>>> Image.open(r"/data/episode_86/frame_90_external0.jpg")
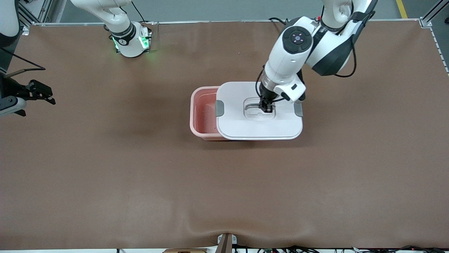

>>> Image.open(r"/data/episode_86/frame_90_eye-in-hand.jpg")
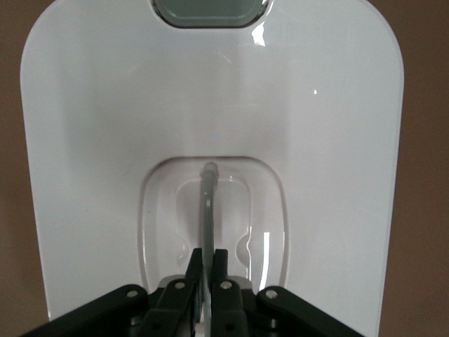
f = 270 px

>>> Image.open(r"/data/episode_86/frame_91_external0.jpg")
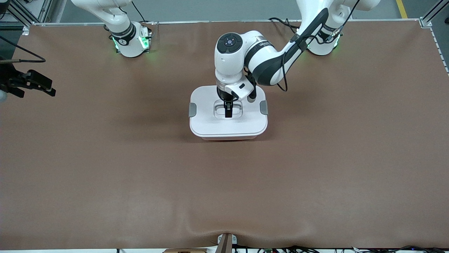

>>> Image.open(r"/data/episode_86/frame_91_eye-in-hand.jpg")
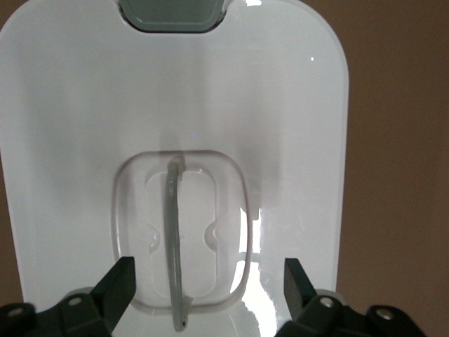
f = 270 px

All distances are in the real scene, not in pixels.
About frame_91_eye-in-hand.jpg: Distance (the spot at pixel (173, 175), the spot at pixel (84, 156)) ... 60 millimeters
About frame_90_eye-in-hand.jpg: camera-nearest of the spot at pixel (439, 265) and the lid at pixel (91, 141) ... the lid at pixel (91, 141)
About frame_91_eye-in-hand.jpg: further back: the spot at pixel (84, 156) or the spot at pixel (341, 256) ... the spot at pixel (341, 256)
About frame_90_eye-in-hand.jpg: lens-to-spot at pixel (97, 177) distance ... 167 millimeters
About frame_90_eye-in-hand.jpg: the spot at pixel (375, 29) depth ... 148 millimeters
